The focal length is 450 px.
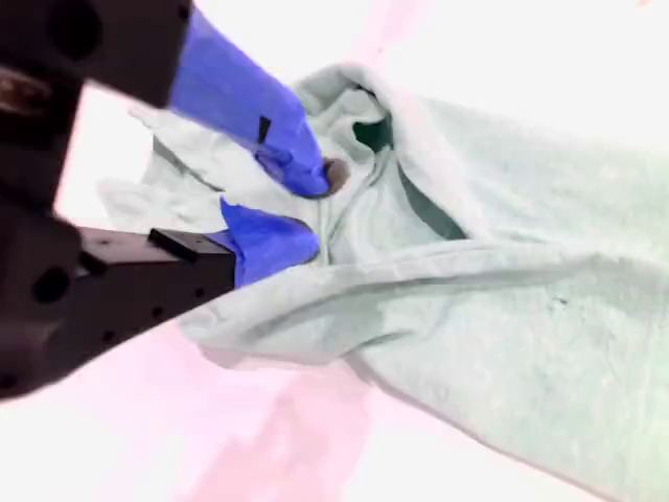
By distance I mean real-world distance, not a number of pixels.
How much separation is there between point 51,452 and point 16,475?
0.092 feet

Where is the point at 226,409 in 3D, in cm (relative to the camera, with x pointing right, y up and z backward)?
(-6.4, -9.0, -22.2)

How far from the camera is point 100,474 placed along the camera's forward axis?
23.8cm

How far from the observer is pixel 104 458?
0.791 feet

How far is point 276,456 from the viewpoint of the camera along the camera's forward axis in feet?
0.660

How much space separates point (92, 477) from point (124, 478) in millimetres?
23

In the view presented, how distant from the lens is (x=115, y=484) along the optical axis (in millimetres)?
231

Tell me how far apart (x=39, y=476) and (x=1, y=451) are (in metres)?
0.041

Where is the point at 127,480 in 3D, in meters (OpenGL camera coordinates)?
(-0.115, -0.131, -0.229)

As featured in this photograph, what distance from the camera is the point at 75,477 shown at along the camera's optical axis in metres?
0.243

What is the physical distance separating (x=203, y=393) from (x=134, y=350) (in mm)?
60

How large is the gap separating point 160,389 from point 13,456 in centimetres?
11.1

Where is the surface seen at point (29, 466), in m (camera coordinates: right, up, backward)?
(-0.184, -0.139, -0.259)

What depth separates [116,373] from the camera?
0.260 metres

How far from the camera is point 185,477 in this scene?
0.705ft

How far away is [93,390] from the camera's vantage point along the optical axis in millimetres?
262

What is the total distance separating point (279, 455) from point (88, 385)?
0.138 meters

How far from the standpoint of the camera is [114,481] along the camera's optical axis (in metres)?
0.232
